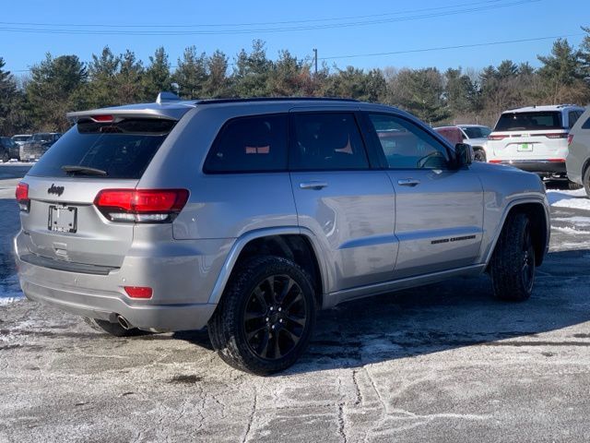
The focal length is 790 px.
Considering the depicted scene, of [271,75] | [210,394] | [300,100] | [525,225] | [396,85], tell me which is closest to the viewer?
[210,394]

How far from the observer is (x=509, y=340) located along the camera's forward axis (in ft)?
19.9

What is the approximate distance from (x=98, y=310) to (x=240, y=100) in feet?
5.92

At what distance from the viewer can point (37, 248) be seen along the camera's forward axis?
216 inches

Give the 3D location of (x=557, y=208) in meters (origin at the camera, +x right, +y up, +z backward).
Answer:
(4.86, 0.25, -14.68)

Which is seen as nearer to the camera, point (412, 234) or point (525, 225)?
point (412, 234)

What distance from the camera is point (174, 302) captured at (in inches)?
192

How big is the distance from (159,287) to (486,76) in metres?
66.9

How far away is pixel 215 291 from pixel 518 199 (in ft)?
11.2

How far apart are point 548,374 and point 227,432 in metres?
2.25

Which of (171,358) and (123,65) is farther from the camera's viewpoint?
(123,65)

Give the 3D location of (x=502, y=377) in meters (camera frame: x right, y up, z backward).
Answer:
(1.37, -1.03, -5.21)

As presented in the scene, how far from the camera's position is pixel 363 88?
163ft

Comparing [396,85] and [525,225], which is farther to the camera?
[396,85]

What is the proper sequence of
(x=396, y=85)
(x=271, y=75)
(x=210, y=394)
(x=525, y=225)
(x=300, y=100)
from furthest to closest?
1. (x=396, y=85)
2. (x=271, y=75)
3. (x=525, y=225)
4. (x=300, y=100)
5. (x=210, y=394)

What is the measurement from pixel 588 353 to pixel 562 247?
15.7 feet

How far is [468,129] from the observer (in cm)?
2738

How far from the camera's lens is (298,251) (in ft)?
18.8

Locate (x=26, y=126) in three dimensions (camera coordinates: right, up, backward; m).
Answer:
(-22.41, 7.88, -66.12)

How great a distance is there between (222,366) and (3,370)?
1.54m

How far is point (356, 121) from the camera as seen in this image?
6.16m

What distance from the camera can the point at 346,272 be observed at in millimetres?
5789

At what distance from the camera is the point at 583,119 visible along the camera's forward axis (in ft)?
50.4
